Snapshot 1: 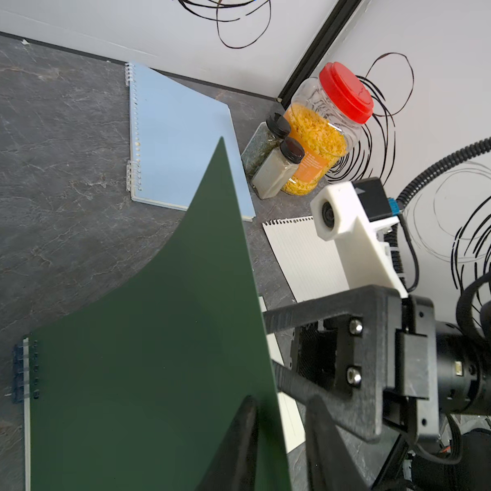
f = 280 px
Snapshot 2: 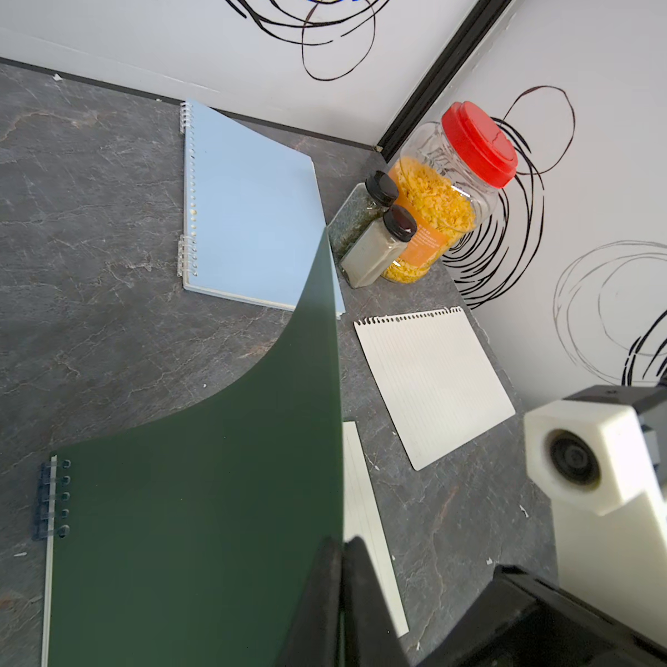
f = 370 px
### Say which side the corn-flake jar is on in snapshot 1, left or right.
right

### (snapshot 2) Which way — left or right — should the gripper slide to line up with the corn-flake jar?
right

